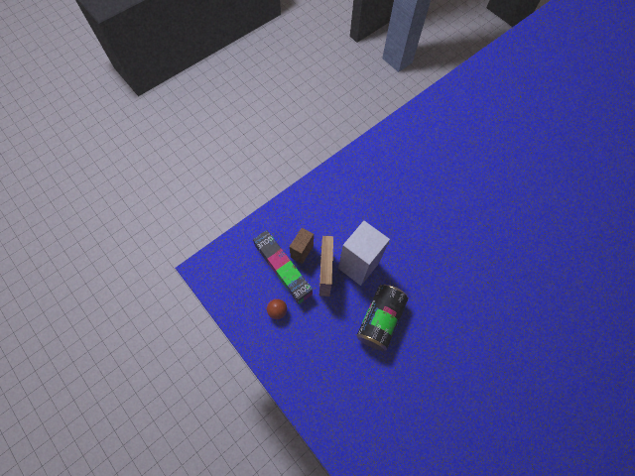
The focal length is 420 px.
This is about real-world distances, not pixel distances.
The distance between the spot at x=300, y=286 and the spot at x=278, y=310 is 0.068 metres.
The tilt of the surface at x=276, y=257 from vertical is 90°.
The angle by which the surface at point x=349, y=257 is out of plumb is 1°.
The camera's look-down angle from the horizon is 68°.
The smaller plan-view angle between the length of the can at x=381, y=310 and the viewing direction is 24°.
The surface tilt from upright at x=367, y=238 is 90°.
